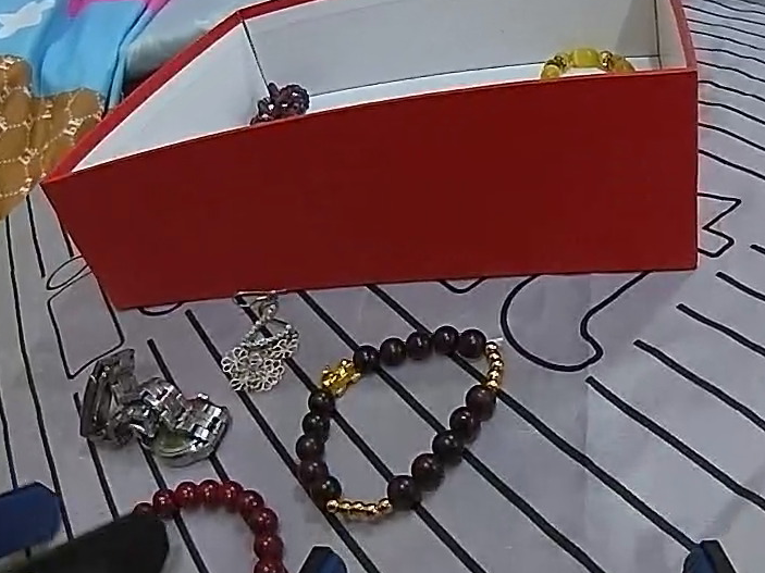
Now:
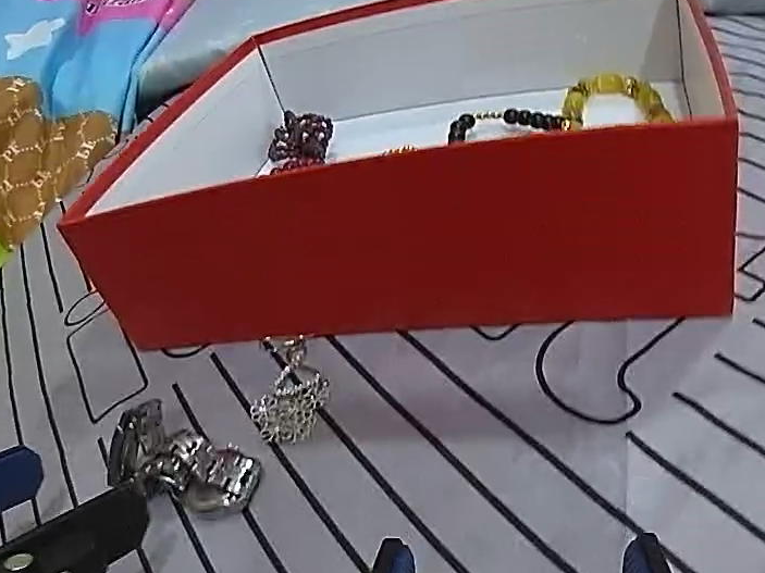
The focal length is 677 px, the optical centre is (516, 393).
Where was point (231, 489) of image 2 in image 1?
[198, 435]
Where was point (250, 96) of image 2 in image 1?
[234, 68]
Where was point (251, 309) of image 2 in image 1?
[226, 265]
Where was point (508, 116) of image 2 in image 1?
hidden
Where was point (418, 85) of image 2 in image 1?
[397, 60]
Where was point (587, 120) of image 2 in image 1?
hidden
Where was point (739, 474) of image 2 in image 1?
[699, 418]
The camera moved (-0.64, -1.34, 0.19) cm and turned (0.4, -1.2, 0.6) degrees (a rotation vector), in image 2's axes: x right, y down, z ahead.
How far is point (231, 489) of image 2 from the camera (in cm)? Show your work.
Same point in image 1: (198, 435)
Lens distortion: too large to triangulate
Depth: about 18.3 cm
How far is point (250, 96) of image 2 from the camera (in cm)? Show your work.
Same point in image 1: (234, 68)
Lens distortion: too large to triangulate
Depth: about 31.6 cm
